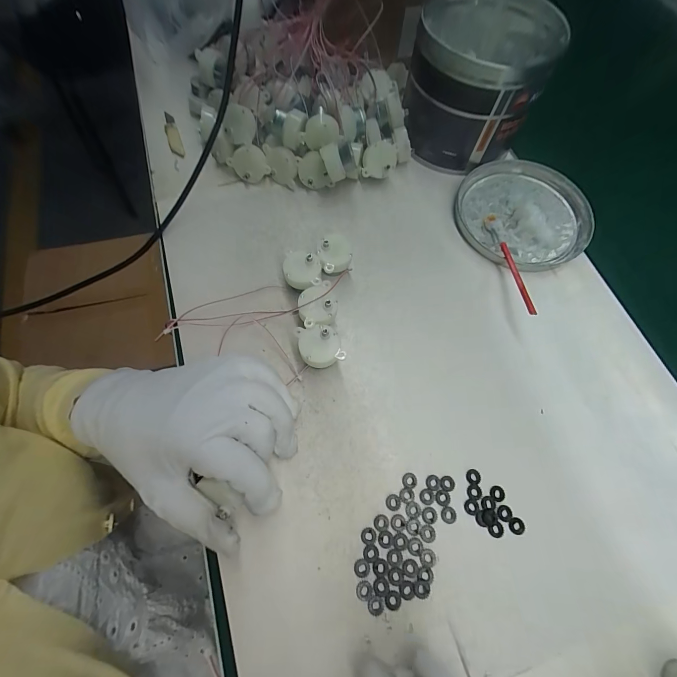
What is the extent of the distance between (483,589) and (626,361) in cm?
21.8

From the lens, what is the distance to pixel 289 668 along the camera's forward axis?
196 millimetres

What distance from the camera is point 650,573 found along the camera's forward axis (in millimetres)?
217

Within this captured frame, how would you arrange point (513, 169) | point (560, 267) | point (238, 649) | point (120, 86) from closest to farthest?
point (238, 649) < point (560, 267) < point (513, 169) < point (120, 86)

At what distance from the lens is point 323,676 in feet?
0.637

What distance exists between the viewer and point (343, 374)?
0.261m

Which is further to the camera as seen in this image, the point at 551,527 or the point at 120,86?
the point at 120,86

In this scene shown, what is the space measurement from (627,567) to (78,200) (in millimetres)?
1640

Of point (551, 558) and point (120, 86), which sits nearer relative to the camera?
point (551, 558)

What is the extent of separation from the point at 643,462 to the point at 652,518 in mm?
38

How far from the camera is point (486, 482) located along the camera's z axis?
237 millimetres

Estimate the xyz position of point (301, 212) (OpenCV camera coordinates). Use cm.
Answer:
(-3.7, -12.3, 31.9)

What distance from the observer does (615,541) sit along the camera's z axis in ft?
0.737

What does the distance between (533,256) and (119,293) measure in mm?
603

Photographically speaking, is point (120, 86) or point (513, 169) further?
point (120, 86)

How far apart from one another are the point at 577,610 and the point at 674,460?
0.444ft

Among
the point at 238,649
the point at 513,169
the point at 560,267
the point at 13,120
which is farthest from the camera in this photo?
the point at 13,120

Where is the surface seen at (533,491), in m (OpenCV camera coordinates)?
(0.142, 0.111, 0.236)

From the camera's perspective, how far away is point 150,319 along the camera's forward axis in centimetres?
54.4

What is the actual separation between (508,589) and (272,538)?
159 millimetres

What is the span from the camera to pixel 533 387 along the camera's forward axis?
262 mm

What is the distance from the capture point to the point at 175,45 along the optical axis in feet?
1.074

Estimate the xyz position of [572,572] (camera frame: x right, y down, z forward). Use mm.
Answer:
(156, 156, 217)
